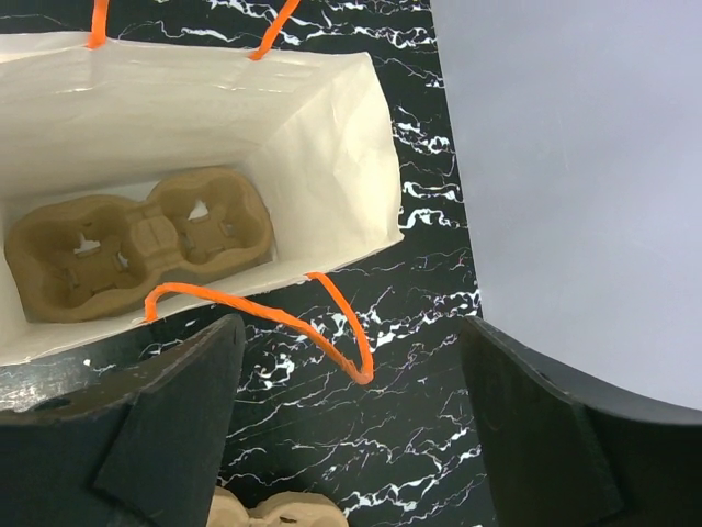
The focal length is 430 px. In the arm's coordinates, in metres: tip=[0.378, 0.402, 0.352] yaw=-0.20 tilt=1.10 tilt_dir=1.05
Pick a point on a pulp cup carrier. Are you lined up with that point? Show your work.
Pulp cup carrier: at (144, 247)
Going straight down, the gripper lands at: (180, 327)
Offset right in the picture: about -0.042 m
Offset up in the picture: about 0.069 m
Picture right, in the arm's axes = (cos(yaw), sin(yaw)) = (cos(-0.20), sin(-0.20)) = (0.980, -0.199)
Picture up, in the arm's axes = (-sin(yaw), cos(yaw)) = (0.199, 0.980)
Move = offset right * picture right + offset up * picture up = -0.042 * (0.980, -0.199) + 0.069 * (0.199, 0.980) = (-0.027, 0.076) m
New position = tip + move = (0.378, 0.402) + (-0.027, 0.076) = (0.351, 0.478) m
Length of the move = sqrt((-0.027)^2 + 0.076^2) = 0.081 m
Lined up (within 0.02 m)? 0.081 >= 0.02, so no
